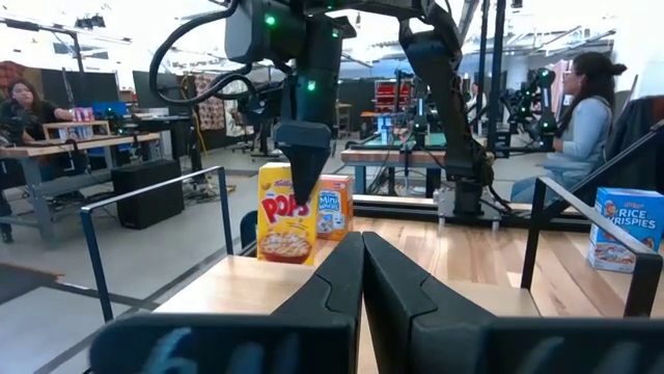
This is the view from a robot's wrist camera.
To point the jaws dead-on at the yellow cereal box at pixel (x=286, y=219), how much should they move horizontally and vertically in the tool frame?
left 6.9 cm, down 11.9 cm

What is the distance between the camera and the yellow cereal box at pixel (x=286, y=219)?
approx. 41.2 cm

